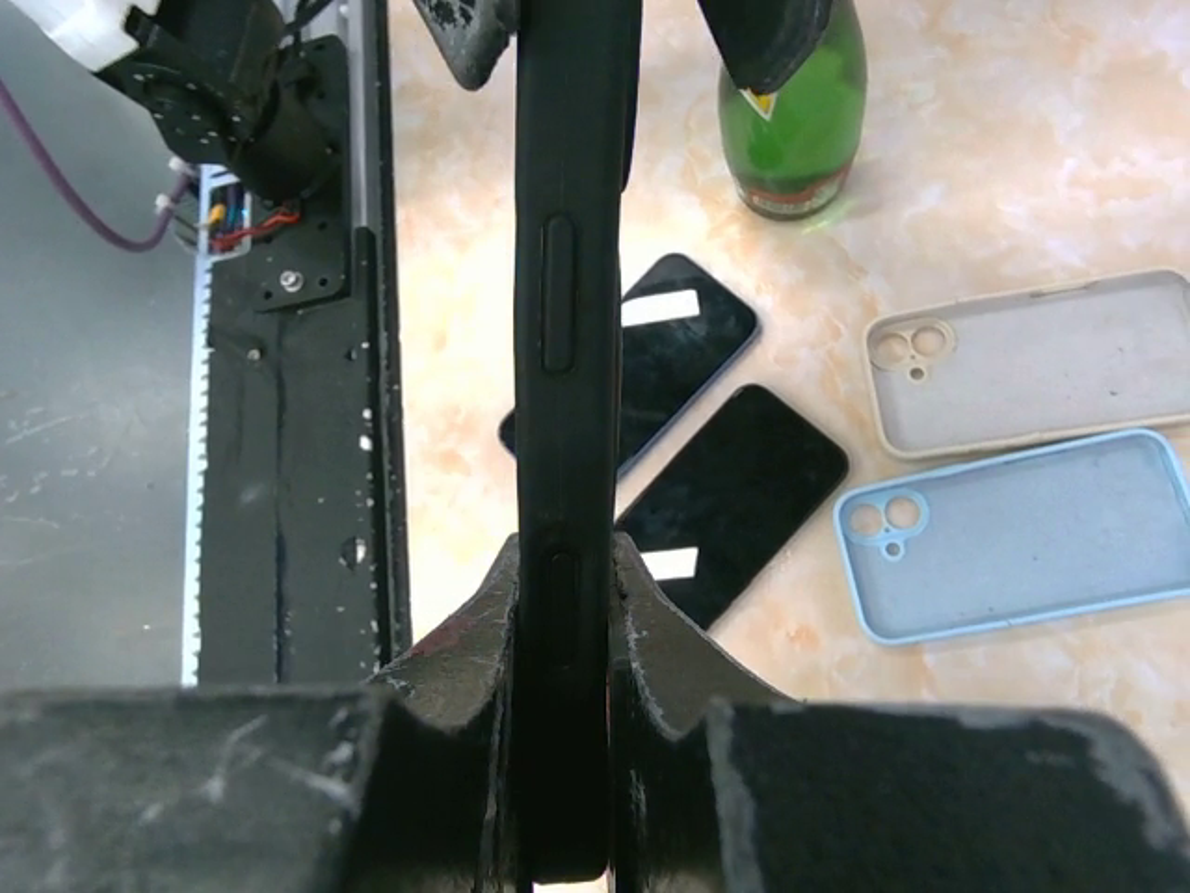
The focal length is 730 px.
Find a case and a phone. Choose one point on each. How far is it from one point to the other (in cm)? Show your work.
Case: pixel (1068, 529), depth ≈ 33.3 cm
Phone: pixel (750, 479), depth ≈ 36.9 cm
Difference in the image plane ≈ 14.2 cm
Depth difference = 36.9 - 33.3 = 3.6 cm
Distance = sqrt(difference in the image plane^2 + depth difference^2) = sqrt(14.2^2 + 3.6^2) = 14.6 cm
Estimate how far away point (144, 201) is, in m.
0.52
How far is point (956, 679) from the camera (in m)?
0.33
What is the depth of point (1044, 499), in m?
0.34
